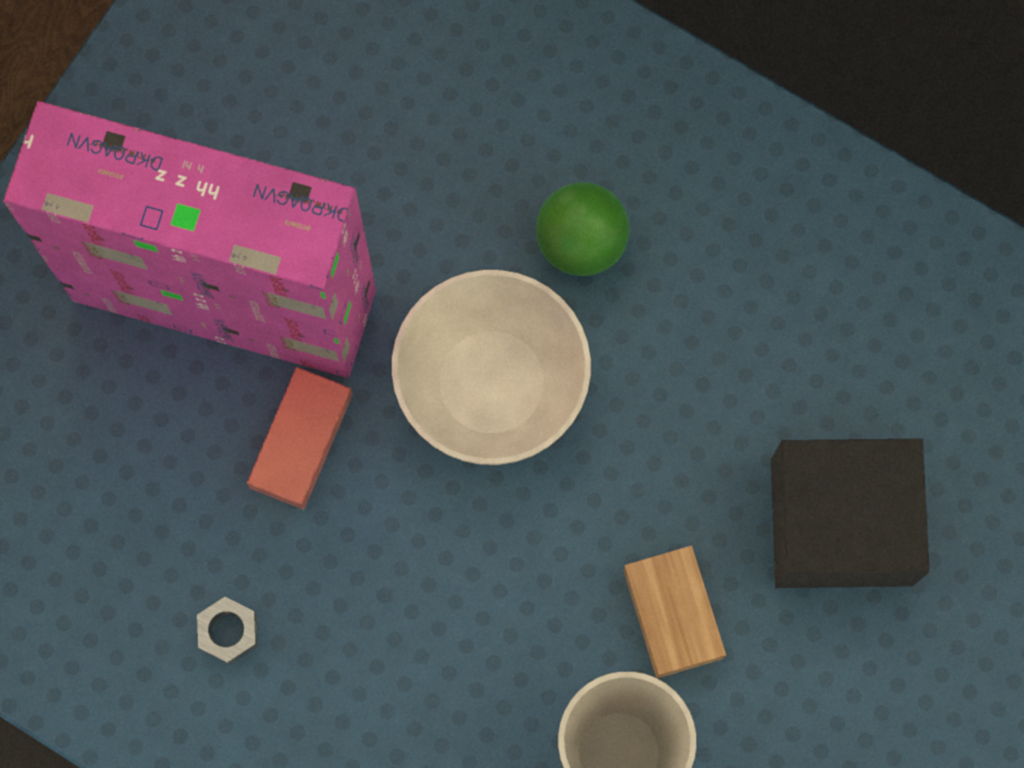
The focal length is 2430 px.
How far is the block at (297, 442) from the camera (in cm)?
141.3
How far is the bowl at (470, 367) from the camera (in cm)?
138.2
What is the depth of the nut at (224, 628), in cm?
137.8
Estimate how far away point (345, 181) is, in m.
1.447
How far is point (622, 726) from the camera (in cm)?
137.3
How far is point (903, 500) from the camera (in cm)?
134.6
